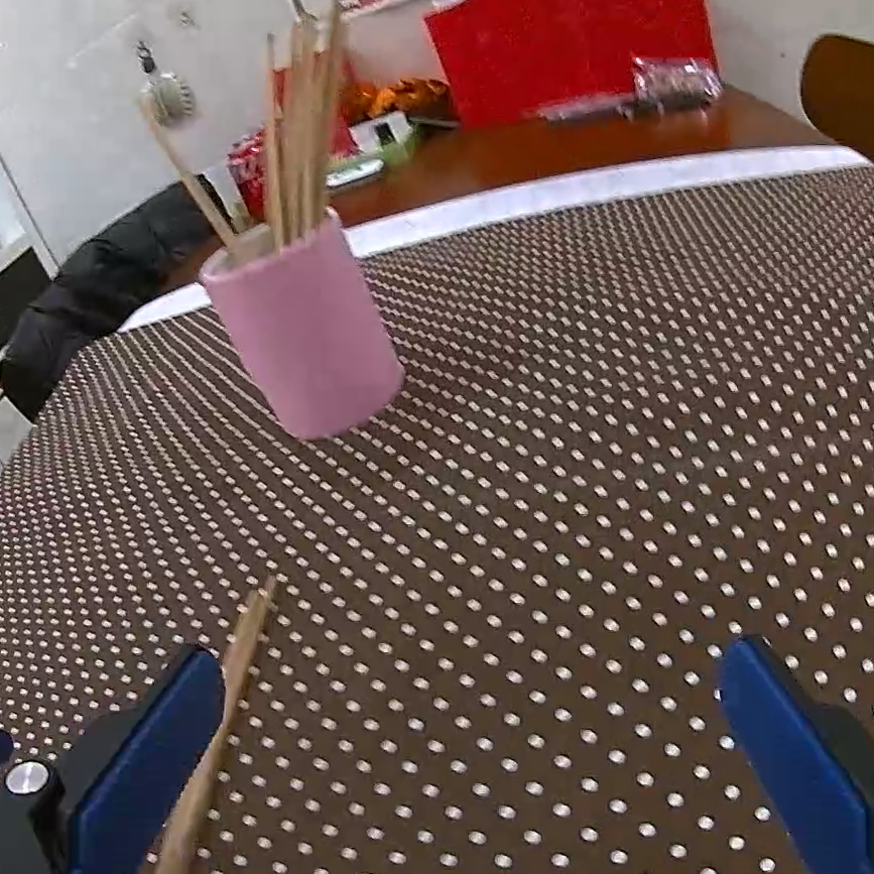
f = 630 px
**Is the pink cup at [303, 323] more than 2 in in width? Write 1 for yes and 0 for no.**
1

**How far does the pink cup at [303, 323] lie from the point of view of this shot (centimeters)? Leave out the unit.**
30.5

